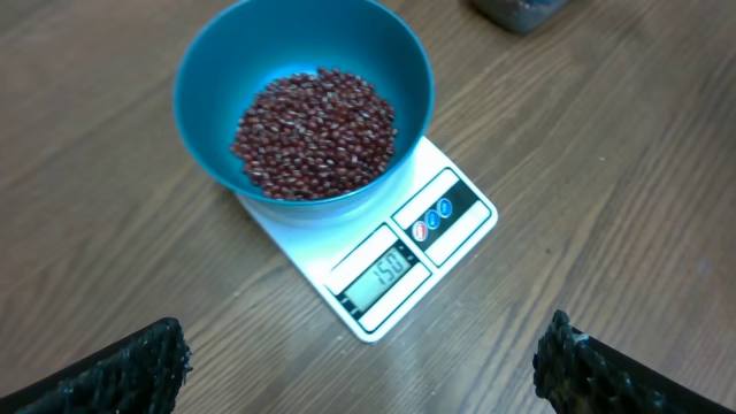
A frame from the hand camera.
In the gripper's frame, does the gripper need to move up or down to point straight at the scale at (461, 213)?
For pointing at the scale at (461, 213), the required vertical shift in the gripper frame is down.
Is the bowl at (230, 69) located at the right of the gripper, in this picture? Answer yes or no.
No
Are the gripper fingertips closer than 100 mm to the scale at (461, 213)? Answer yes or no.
No
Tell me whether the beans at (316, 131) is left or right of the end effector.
Easy: left.
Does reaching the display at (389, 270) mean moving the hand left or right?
From what I can see, right.
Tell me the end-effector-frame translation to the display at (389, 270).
Go 0.016 m right, 0.099 m down and 0.168 m forward.
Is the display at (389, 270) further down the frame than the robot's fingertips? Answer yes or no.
No.
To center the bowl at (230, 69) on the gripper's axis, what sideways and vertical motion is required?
Aligning the claw with the bowl at (230, 69) in the gripper's own frame takes 0.105 m left and 0.043 m up.
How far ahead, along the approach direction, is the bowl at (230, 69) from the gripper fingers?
Approximately 0.227 m.
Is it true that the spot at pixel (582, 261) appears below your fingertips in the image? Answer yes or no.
No.
